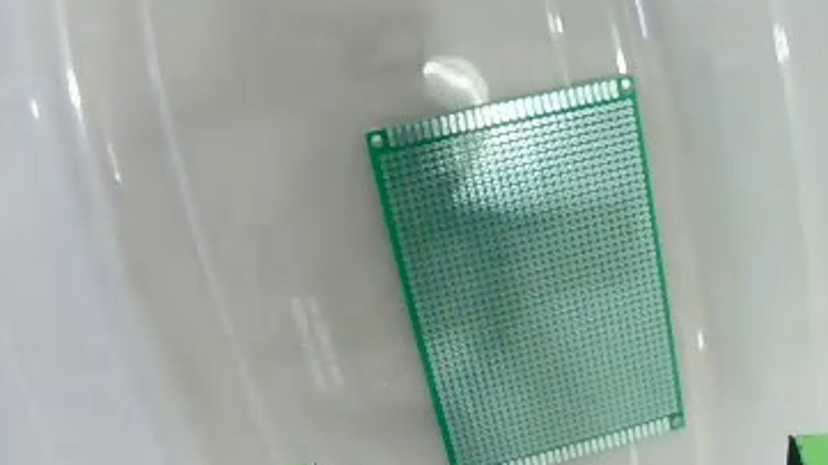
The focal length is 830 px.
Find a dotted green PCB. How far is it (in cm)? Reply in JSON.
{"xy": [519, 207], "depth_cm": 24.8}
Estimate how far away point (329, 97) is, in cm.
23.0
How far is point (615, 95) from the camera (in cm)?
24.5
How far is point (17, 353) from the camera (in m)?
0.191
